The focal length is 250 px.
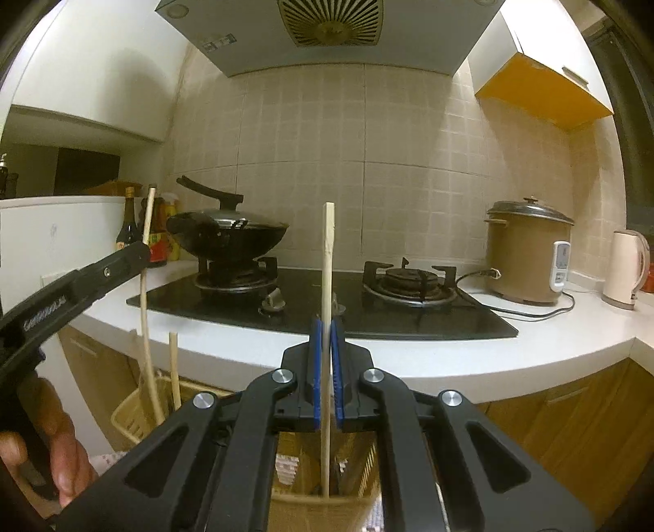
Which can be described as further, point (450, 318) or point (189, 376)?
point (450, 318)

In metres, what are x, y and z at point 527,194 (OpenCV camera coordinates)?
(0.766, -0.274, 0.701)

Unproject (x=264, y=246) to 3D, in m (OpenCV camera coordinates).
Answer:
(-0.137, -0.045, 0.548)

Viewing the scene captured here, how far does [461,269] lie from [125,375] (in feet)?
3.238

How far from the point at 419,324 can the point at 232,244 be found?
37.7cm

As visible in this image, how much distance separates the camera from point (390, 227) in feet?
2.599

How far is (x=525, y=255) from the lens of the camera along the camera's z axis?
451 millimetres

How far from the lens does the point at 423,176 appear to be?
74.8cm

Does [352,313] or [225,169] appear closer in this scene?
[352,313]

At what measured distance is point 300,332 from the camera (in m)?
0.339

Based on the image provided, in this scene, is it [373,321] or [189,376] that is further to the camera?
[373,321]

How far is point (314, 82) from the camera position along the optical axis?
2.361ft

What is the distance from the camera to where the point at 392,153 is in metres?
0.745

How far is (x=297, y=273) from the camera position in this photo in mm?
681

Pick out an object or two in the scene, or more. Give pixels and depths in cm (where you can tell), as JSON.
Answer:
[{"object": "black gas hob", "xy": [368, 303], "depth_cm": 47.2}, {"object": "white counter", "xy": [449, 356], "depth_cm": 27.9}, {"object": "brown rice cooker", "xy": [527, 257], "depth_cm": 44.7}, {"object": "range hood", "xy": [327, 29]}, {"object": "kettle", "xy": [625, 269]}, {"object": "basket", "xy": [319, 508]}]

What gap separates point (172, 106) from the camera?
30.19 inches

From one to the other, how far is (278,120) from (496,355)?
0.891 m

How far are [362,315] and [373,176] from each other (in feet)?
1.719
